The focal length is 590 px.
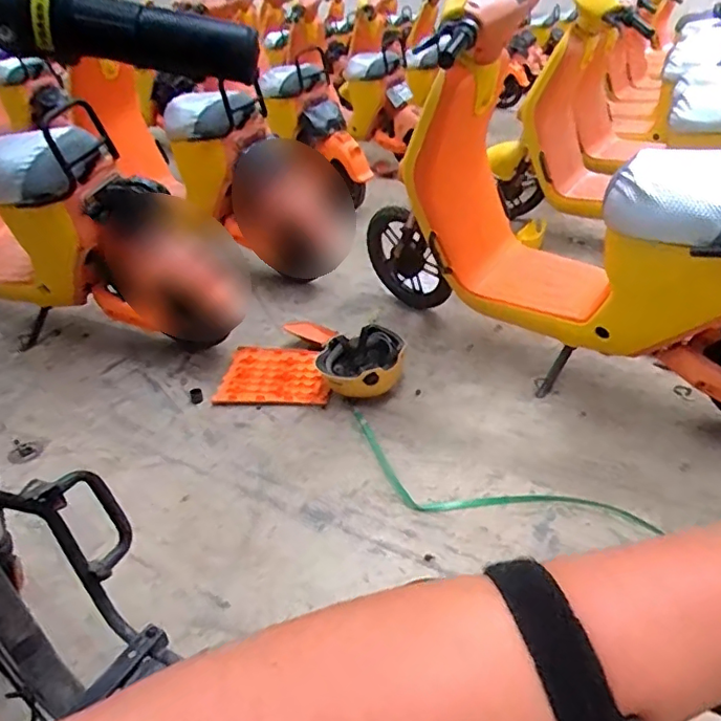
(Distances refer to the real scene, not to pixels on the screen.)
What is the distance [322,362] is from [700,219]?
3.159 feet

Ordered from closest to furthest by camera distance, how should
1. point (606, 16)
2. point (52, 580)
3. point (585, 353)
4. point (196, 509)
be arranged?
point (52, 580)
point (196, 509)
point (585, 353)
point (606, 16)

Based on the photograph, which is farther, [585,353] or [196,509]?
[585,353]

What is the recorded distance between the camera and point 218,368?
1.799 meters

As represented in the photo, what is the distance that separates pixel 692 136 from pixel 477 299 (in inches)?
39.37

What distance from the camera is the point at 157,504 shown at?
1.360 m

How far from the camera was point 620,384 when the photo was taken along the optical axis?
1732mm

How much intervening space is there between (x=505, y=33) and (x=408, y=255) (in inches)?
31.78

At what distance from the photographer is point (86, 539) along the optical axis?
122.6 centimetres

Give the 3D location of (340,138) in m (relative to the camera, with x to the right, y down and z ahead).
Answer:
(-0.096, -1.046, 2.792)

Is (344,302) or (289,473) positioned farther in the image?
(344,302)

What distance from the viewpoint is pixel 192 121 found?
2017mm

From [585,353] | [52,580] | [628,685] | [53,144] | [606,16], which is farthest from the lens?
[606,16]

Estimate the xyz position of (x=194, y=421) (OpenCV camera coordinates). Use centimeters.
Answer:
(-44.7, 16.5, 159.2)

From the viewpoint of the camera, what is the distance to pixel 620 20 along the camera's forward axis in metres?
2.096

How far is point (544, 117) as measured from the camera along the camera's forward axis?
2401 mm

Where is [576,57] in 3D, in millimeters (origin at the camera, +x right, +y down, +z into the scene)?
(804, -1127, 2198)

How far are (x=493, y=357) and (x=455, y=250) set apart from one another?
14.49 inches

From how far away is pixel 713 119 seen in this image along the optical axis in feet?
6.738

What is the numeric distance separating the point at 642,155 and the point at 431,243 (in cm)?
61.5

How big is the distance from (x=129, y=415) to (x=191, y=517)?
392 millimetres

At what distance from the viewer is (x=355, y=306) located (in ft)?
7.142

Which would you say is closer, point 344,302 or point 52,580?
point 52,580
